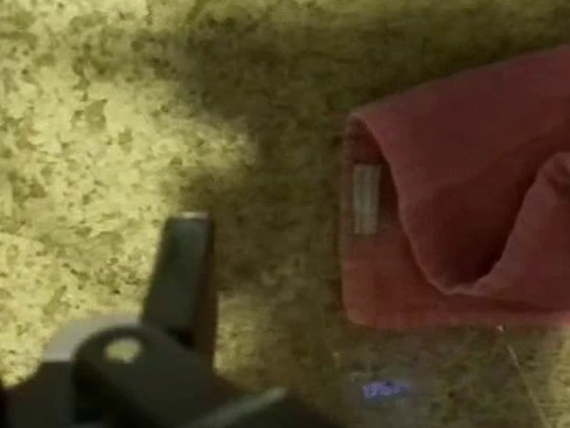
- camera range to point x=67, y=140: 37.1 cm
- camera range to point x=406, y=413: 42.7 cm
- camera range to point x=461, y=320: 40.5 cm
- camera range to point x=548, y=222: 37.7 cm
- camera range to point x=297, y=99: 37.0 cm
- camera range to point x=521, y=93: 36.4 cm
